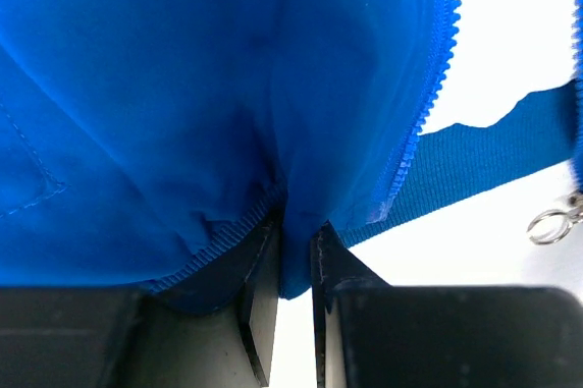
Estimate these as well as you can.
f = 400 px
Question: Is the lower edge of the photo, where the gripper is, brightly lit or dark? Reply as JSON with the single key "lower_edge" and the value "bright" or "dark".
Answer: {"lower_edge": "dark"}

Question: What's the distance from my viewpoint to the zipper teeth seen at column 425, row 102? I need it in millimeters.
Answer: 133 millimetres

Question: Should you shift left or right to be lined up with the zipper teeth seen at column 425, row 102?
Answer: right

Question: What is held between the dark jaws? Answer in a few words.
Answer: a fold of blue fabric

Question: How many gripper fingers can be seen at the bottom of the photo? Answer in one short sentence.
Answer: There are two gripper fingers.

